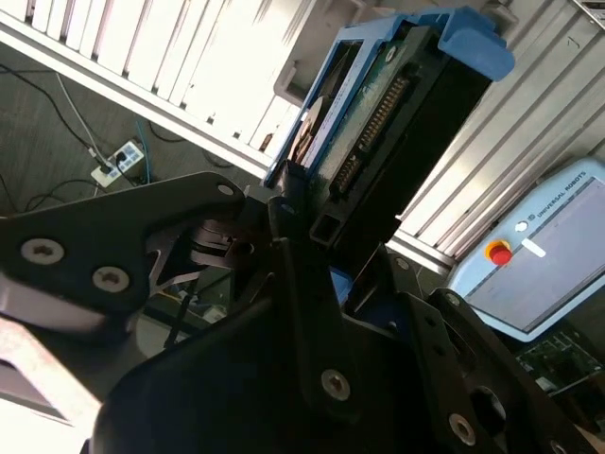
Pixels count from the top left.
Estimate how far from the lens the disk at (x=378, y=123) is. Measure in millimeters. I'd say 114 mm.
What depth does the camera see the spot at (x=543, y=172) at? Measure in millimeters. Somewhere near 539 mm.
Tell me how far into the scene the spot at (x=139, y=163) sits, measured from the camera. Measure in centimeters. Looks like 143.0 cm.
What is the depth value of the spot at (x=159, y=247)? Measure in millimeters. 91 mm from the camera.
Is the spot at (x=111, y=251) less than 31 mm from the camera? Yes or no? no
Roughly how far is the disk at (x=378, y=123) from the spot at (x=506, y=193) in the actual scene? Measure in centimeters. That's roughly 52.9 cm.
